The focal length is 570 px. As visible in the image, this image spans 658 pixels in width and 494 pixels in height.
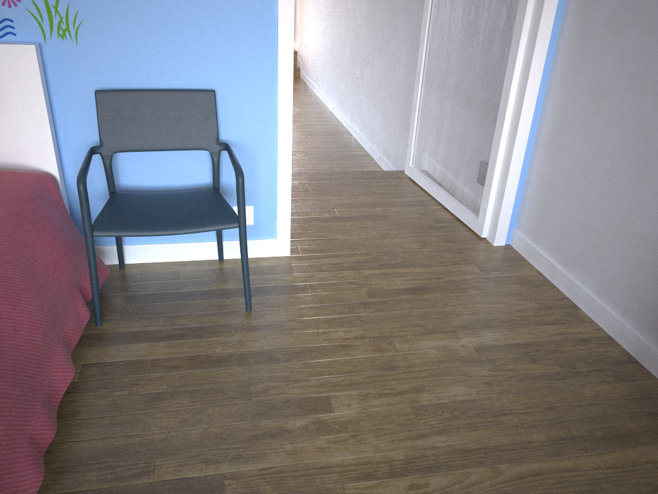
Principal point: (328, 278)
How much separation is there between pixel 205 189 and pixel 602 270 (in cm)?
143

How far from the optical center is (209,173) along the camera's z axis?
7.04 feet

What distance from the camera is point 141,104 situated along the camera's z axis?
1.92 meters

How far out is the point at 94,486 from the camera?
4.27 feet

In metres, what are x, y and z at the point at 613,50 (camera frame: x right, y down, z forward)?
(0.94, -0.75, 1.88)

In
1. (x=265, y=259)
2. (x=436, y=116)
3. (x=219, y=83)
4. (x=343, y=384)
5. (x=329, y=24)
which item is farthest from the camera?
(x=329, y=24)

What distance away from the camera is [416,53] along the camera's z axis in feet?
11.8

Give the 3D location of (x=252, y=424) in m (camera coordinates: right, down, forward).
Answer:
(-0.20, 0.38, 1.50)

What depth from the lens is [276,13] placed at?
1927 millimetres

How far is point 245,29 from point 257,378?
1.17 metres

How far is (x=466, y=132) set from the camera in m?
2.68

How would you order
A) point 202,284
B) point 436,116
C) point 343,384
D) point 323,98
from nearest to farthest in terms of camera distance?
point 343,384, point 202,284, point 436,116, point 323,98

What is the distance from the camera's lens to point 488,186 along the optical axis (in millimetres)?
2518

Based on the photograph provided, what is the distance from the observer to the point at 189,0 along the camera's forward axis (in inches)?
73.1

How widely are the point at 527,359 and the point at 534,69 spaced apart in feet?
3.76

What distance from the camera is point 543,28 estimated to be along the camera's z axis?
6.98 ft

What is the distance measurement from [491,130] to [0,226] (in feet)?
6.28

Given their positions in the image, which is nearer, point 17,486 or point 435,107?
point 17,486

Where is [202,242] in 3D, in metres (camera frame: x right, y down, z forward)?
(-0.51, -0.14, 2.27)

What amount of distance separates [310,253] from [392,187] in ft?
3.20

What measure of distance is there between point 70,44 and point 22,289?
91 centimetres

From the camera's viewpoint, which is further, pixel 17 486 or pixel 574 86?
pixel 574 86

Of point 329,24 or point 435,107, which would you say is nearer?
point 435,107
